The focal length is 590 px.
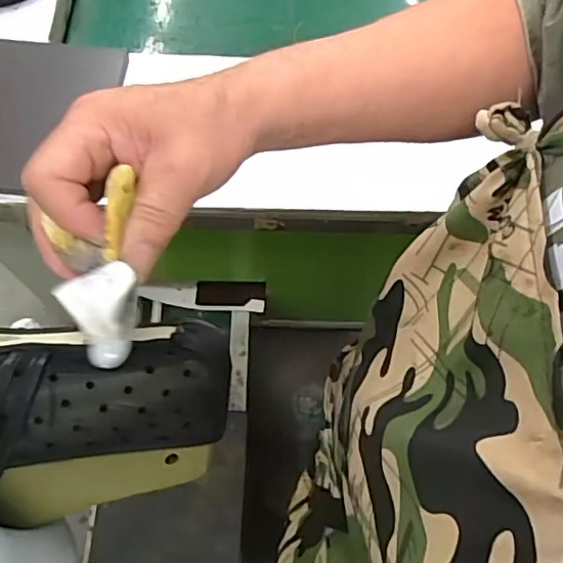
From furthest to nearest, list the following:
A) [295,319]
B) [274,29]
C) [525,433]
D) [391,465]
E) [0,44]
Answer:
[295,319]
[274,29]
[0,44]
[391,465]
[525,433]

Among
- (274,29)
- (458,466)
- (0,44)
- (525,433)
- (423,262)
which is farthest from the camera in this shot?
(274,29)

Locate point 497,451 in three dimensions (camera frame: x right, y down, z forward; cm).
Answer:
(7.4, 5.8, 20.6)

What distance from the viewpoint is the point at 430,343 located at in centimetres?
30.9

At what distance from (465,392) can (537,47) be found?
8.90 inches

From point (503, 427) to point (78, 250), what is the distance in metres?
0.20

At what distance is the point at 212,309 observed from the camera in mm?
1196

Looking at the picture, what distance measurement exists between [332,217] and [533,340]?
1.766ft

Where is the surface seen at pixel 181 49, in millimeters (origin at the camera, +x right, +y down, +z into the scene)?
(-154, -359, 877)

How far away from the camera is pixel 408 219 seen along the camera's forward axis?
74.1 centimetres

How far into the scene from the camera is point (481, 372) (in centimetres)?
24.5

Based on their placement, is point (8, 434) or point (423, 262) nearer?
point (8, 434)

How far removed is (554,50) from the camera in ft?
1.10

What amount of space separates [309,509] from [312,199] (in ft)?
1.67

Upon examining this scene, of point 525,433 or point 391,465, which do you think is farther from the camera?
point 391,465

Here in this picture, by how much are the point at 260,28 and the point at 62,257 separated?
72.8 centimetres

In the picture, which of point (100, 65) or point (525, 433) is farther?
point (100, 65)

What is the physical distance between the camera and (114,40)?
855 millimetres

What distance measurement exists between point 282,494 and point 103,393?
1.19m

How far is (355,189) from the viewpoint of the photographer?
28.27 inches

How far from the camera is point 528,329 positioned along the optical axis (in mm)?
219

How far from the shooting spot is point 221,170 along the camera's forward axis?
0.948 ft

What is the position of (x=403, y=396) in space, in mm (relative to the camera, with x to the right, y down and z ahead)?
(60, 56, 295)
